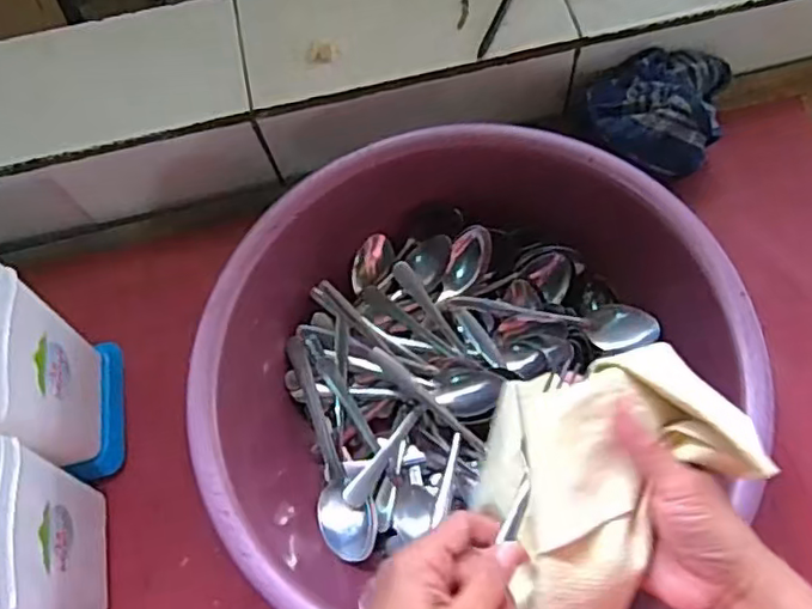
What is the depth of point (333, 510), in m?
0.568
